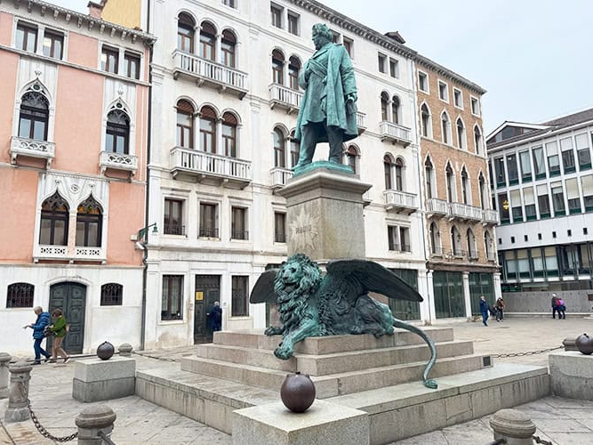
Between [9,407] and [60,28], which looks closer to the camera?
[9,407]

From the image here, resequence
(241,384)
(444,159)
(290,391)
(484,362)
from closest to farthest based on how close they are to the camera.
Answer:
1. (290,391)
2. (241,384)
3. (484,362)
4. (444,159)

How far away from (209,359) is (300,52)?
21.1 meters

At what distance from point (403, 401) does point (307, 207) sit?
3980 mm

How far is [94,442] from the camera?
3.86 m

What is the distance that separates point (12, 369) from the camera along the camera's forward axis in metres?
6.87

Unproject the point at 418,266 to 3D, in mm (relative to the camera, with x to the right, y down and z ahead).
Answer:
(7761, 2803, 28524)

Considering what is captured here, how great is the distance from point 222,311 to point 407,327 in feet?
46.8

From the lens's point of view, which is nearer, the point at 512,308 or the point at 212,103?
the point at 212,103

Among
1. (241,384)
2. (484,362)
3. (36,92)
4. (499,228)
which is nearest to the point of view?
(241,384)

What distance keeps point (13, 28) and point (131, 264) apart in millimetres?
10035

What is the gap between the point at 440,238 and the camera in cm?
3030

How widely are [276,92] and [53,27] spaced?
10.2 meters

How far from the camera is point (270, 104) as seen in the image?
23.1m

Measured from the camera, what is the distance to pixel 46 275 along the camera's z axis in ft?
54.0

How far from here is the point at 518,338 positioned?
57.7 ft

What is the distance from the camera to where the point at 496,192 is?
4131 centimetres

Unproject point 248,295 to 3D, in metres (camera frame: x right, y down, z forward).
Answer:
(-2.25, 3.40, 21.07)

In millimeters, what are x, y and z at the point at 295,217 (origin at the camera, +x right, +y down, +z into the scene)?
(-16, -93, 8485)

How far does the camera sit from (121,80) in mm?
19241

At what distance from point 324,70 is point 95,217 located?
42.0 feet

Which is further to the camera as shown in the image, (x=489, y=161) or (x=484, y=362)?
(x=489, y=161)

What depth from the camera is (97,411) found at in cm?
388
